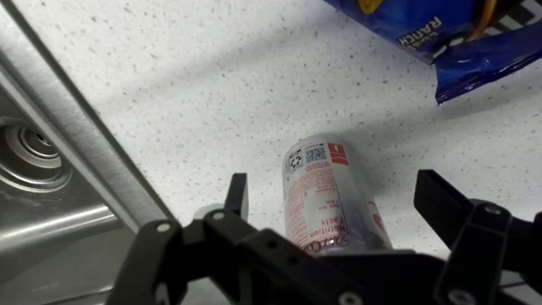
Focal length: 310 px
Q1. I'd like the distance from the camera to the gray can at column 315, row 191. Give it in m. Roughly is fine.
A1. Its depth is about 0.18 metres.

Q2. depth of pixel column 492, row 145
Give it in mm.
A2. Estimated at 232 millimetres.

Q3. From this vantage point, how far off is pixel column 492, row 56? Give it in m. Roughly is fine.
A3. About 0.16 metres from the camera.

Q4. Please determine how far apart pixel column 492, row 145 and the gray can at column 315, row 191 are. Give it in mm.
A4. Looks like 153 millimetres.

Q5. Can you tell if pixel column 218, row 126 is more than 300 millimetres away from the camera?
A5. no

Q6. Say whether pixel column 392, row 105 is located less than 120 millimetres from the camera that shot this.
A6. no

